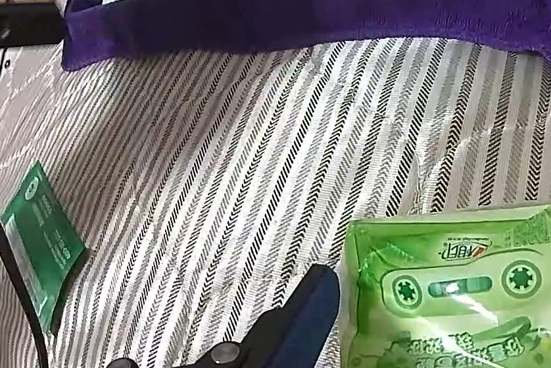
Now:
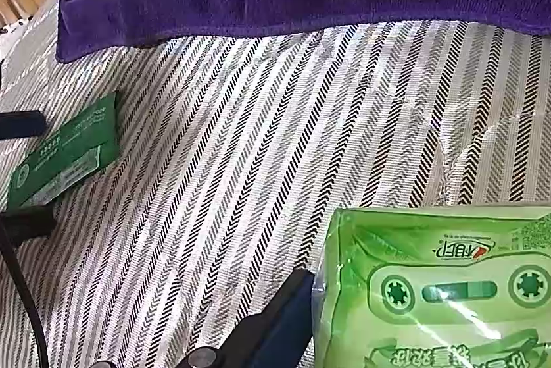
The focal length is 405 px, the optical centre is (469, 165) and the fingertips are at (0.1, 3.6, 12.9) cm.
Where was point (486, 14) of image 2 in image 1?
[464, 32]
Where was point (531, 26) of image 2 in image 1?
[507, 43]
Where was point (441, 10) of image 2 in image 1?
[422, 28]
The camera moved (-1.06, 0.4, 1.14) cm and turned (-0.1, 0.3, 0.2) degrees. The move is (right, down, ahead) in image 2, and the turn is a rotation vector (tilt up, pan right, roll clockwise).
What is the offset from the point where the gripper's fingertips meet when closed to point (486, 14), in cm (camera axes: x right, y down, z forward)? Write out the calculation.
Same point in image 1: (464, 32)
Lens distortion: small
With the camera's turn undone = (464, 32) rotated by (0.1, -0.3, -0.2) degrees = (461, 31)
Parallax in x = 461 - 486 = -25 px
Pixels from centre = 461 - 469 = -8 px
Depth = (focal length * move right - pixels from centre * move ahead) / parallax = (405 * (-1.06) - (-8) * 1.14) / (-25) = (-429.3 - (-9.12)) / (-25) = -420.18 / (-25) = 16.8 cm
Right of the camera ≈ 0.7 cm
Down from the camera ≈ -6.6 cm
Offset = (right, down, depth) - fingertips = (0.7, -6.6, 16.8) - (0.1, 3.6, 12.9) = (0.6, -10.2, 3.9) cm
Would the fingertips close on that exact spot? no
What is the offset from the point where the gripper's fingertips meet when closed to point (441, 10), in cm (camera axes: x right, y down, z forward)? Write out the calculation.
Same point in image 1: (422, 28)
Lens distortion: small
With the camera's turn undone = (422, 28) rotated by (0.1, -0.3, -0.2) degrees = (419, 27)
Parallax in x = 419 - 441 = -22 px
Pixels from centre = 419 - 469 = -50 px
Depth = (focal length * move right - pixels from centre * move ahead) / parallax = (405 * (-1.06) - (-50) * 1.14) / (-22) = (-429.3 - (-57)) / (-22) = -372.3 / (-22) = 16.9 cm
Right of the camera ≈ -1.2 cm
Down from the camera ≈ -6.9 cm
Offset = (right, down, depth) - fingertips = (-1.2, -6.9, 16.9) - (0.1, 3.6, 12.9) = (-1.3, -10.5, 4.0) cm
Would the fingertips close on that exact spot? no
